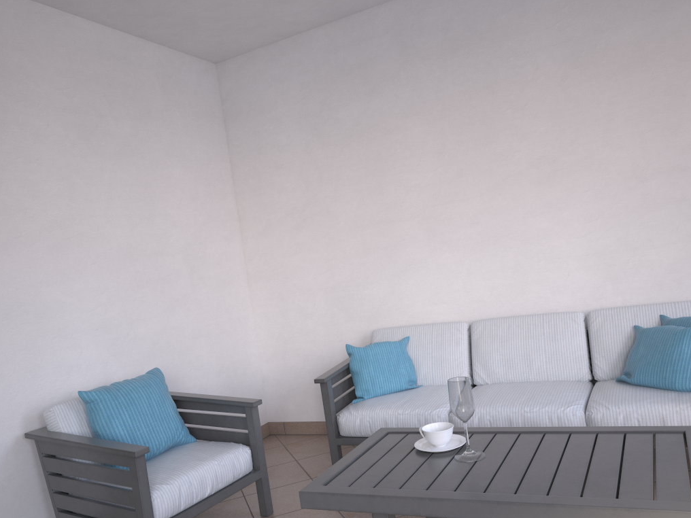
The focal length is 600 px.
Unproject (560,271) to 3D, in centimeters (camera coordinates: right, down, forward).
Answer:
(129, 8, 361)

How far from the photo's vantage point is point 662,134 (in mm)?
3326

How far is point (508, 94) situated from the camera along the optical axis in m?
3.69

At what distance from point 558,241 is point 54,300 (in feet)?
9.36

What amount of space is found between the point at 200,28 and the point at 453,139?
5.98ft

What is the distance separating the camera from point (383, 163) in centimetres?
409

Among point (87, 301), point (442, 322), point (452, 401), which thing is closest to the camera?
point (452, 401)

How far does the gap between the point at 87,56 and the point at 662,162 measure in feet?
11.0

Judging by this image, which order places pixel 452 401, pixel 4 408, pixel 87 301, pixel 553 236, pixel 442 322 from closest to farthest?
pixel 452 401 → pixel 4 408 → pixel 87 301 → pixel 553 236 → pixel 442 322

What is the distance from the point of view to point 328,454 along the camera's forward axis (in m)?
3.96

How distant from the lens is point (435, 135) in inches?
154

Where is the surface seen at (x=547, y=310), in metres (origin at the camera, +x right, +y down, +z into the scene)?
(1.22, 0.31, 3.66)

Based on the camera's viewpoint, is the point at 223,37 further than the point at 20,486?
Yes

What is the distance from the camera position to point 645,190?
3381mm

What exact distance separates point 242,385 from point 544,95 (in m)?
2.85

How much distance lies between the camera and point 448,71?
3.85m

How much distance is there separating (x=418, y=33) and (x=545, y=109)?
973mm

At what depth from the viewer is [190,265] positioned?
4.12m

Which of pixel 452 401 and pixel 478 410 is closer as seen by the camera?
pixel 452 401

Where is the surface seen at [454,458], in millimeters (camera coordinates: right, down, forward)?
(395, 723, 2186)

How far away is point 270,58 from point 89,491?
3123mm

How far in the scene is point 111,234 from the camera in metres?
3.55
